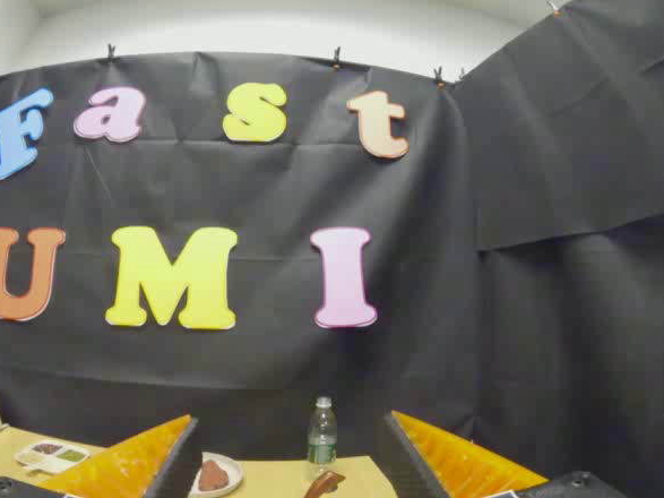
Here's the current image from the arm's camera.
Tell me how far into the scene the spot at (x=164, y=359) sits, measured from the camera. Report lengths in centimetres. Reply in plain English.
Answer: 82.7 cm from the camera.
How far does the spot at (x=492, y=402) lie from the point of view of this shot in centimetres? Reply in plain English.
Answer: Approximately 89.7 cm.
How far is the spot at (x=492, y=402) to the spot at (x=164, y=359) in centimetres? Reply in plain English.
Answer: Approximately 93.8 cm.
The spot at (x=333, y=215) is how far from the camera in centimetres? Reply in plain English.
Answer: The spot at (x=333, y=215) sits about 104.9 cm away.
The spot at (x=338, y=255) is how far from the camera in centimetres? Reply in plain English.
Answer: Somewhere near 100.2 cm.
